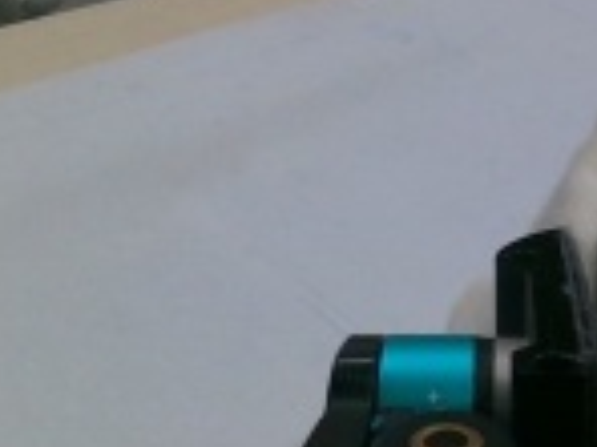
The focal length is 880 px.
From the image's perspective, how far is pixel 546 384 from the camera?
0.252ft

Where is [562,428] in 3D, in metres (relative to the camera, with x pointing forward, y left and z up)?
(0.076, -0.024, -0.019)

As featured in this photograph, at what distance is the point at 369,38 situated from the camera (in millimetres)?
354

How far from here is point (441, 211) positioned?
271 millimetres

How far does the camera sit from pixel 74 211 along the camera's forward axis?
26.9 centimetres

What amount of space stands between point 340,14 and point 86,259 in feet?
0.55

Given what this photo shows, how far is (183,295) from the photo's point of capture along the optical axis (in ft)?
0.80

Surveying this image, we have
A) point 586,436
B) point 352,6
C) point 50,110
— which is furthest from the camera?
point 352,6

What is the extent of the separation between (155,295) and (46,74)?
0.12 metres

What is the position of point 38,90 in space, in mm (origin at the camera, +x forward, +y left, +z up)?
(317, 82, 43)

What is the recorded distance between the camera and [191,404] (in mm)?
215

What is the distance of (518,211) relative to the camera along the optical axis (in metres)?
0.27

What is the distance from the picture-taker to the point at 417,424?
0.240 ft

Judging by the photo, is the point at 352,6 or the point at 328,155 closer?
the point at 328,155

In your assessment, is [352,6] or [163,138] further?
[352,6]

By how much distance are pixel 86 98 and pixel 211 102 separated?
3.9 centimetres

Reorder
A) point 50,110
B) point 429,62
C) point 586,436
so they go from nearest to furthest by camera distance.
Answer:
point 586,436 < point 50,110 < point 429,62

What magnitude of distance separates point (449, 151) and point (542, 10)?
4.89 inches

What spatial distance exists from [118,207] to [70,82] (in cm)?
7.0

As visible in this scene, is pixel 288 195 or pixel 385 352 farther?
pixel 288 195

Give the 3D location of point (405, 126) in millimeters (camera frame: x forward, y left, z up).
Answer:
(307, -38, 34)

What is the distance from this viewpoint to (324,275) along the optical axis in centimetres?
24.9

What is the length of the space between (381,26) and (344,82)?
1.91 inches
